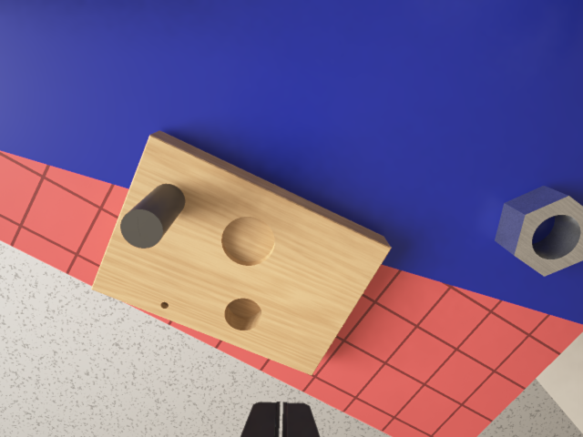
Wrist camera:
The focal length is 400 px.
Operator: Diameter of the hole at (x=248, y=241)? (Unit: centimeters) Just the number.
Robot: 2.7
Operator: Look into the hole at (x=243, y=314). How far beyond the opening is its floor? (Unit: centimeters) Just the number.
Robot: 1.3
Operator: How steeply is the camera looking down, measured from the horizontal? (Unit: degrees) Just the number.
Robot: 71
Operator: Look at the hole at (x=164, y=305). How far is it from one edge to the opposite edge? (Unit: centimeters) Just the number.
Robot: 0.4
